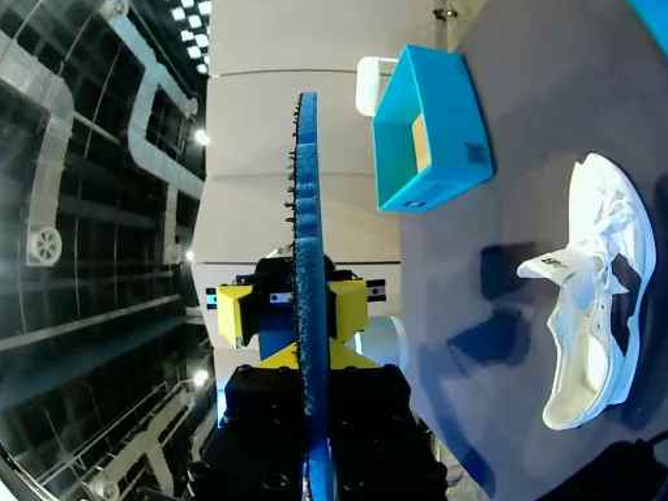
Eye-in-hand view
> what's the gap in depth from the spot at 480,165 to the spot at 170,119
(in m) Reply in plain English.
The distance from the camera to the spot at 170,119 exceeds that to the spot at 480,165 by 3.62 m.
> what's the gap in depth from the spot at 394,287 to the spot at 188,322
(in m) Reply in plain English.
The distance from the camera to the spot at 188,322 exceeds that to the spot at 394,287 by 3.44 m.
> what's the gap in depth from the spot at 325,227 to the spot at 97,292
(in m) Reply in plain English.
The distance from the camera to the spot at 97,292 exceeds that to the spot at 325,227 by 1.12 m.
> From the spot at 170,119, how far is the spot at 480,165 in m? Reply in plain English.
A string stretched from the spot at 170,119 to the spot at 480,165 would measure 5.43 m.
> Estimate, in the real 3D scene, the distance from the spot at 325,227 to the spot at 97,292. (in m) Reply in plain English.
A string stretched from the spot at 325,227 to the spot at 97,292 would measure 3.73 m.
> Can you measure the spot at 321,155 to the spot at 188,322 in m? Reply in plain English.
The segment joining the spot at 321,155 and the spot at 188,322 has a length of 5.06 m.
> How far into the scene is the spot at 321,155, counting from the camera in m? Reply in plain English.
The image puts the spot at 321,155 at a depth of 1.91 m.
